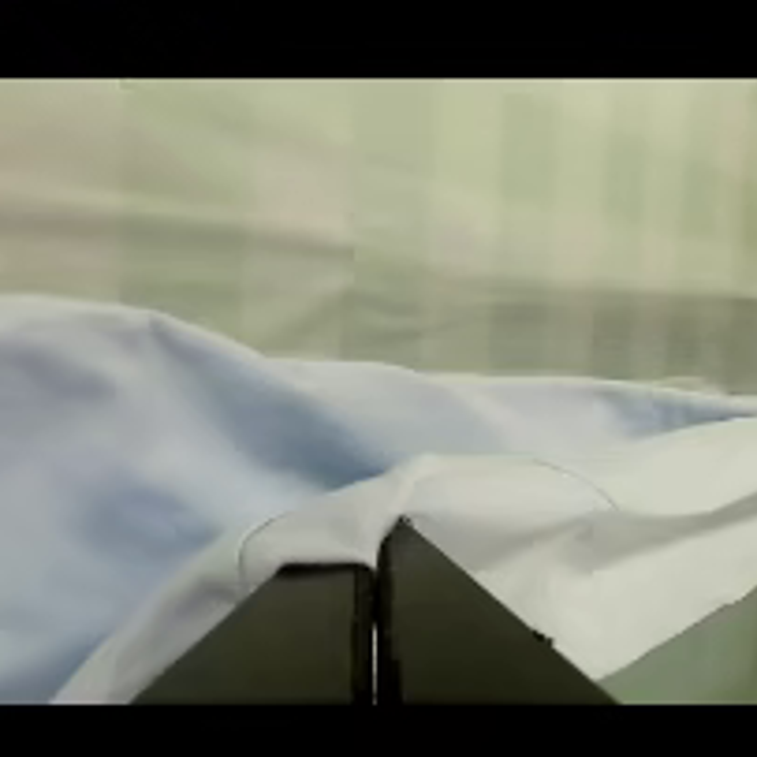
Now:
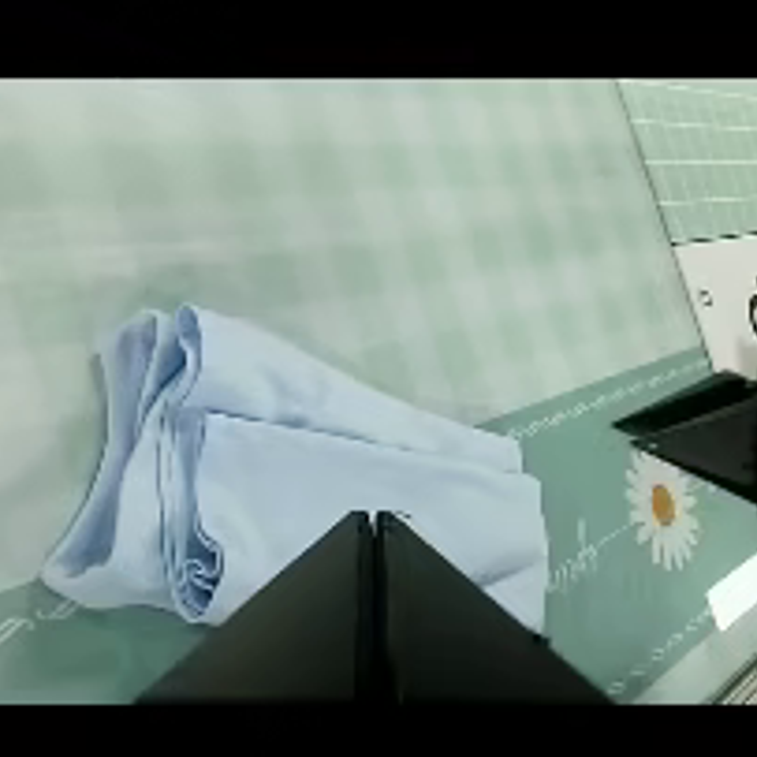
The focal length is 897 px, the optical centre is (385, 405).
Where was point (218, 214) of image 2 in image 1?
[594, 239]
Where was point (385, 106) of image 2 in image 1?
out of view
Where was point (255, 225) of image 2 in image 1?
[620, 265]
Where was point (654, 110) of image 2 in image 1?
out of view
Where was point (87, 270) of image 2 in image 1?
[446, 289]
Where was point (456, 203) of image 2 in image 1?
out of view
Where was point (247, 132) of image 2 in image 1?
[653, 125]
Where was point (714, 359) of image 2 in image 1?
out of view
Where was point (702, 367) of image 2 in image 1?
out of view
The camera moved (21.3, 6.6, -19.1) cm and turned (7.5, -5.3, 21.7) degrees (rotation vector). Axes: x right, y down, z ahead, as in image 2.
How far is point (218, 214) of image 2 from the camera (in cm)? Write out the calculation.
Same point in image 1: (594, 239)
Lens distortion: small
With the camera's turn undone = (594, 239) rotated by (-7.5, 5.3, -21.7) degrees = (621, 272)
Disparity in x = 621 - 218 = 403 px
Pixels from centre = 621 - 385 = 236 px
Depth = (focal length · move right - pixels from centre · move ahead) / disparity = (897 · 21.3 - 236 · (-19.1)) / 403 = (19106.1 - (-4507.6)) / 403 = 23613.7 / 403 = 58.6 cm
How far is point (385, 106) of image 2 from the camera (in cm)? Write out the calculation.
Same point in image 1: out of view, so can't triangulate
Depth by eye ≈ 72.3 cm
